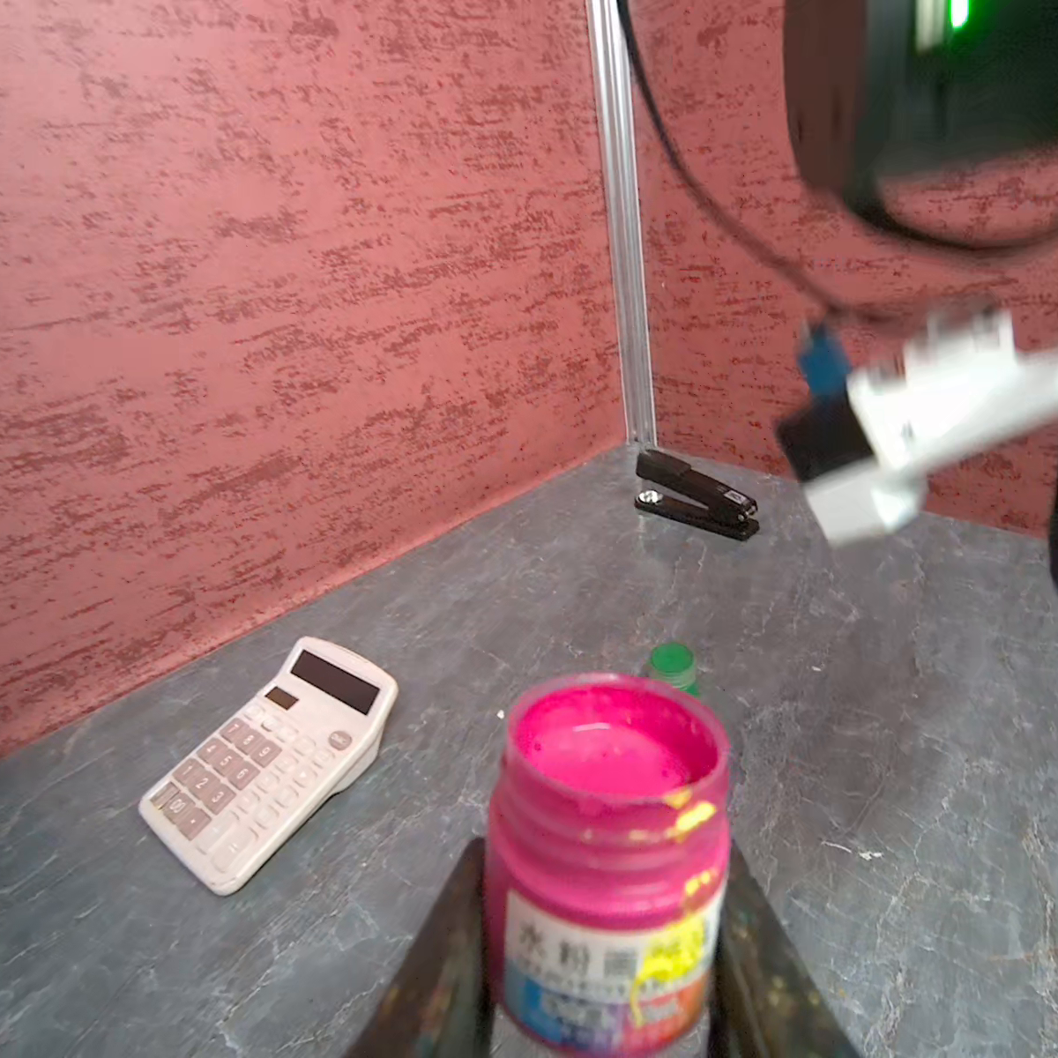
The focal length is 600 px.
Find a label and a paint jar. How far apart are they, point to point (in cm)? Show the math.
Label: at (605, 989), depth: about 6.5 cm
Paint jar: at (611, 835), depth: about 6.4 cm
Gap in the image plane: about 1.7 cm
Depth gap = 6.5 - 6.4 = 0.1 cm
Total distance = sqrt(gap in the image plane^2 + depth gap^2) = sqrt(1.7^2 + 0.1^2) = 1.7 cm
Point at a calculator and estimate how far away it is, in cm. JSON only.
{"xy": [294, 747], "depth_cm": 39.7}
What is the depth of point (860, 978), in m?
0.268
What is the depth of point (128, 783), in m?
0.419
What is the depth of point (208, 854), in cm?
34.7
